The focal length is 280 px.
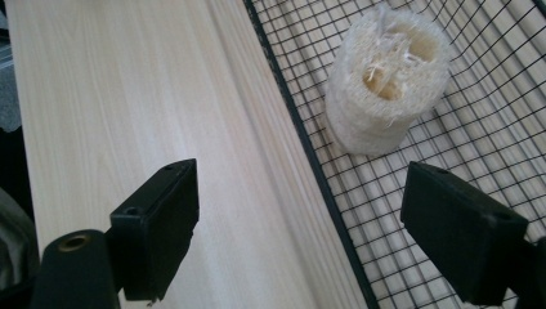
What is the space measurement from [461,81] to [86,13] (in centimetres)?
36.6

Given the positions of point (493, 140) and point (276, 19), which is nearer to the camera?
point (493, 140)

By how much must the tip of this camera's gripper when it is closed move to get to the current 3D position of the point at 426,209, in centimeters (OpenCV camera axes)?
(3.8, 1.0, -2.9)

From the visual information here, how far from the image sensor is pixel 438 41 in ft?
0.485

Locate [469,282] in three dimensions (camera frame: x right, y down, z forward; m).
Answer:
(0.048, 0.031, 0.067)

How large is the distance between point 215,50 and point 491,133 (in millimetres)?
239

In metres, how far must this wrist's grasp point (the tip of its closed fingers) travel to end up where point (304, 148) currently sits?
0.119

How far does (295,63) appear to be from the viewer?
9.72 inches

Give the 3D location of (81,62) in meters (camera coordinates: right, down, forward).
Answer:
(-0.192, -0.092, 0.279)

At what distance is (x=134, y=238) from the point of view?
0.207 ft

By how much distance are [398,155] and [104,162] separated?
9.88 inches

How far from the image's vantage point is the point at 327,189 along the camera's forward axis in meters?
0.217

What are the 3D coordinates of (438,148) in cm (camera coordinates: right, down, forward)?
(12.7, -0.4, 21.3)

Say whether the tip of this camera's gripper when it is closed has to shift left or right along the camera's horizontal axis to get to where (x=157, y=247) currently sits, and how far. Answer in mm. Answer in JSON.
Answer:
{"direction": "left", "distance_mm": 37}

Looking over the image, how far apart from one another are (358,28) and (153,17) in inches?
8.79

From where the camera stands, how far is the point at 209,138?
24.3 centimetres

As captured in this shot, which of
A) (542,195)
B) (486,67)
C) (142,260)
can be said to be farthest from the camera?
(486,67)

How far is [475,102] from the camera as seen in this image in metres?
0.216

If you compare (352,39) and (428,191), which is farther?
(352,39)

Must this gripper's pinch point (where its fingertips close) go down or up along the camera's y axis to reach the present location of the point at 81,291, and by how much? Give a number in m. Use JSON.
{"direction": "down", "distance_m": 0.017}

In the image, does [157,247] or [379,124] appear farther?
[379,124]

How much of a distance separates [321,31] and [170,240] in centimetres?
23.2

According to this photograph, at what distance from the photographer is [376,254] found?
20.4 centimetres

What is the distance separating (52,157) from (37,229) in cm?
6.5

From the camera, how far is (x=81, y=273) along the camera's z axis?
0.052 meters

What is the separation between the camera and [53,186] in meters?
0.252

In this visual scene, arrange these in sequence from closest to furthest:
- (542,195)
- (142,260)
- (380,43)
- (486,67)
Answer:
1. (142,260)
2. (380,43)
3. (542,195)
4. (486,67)
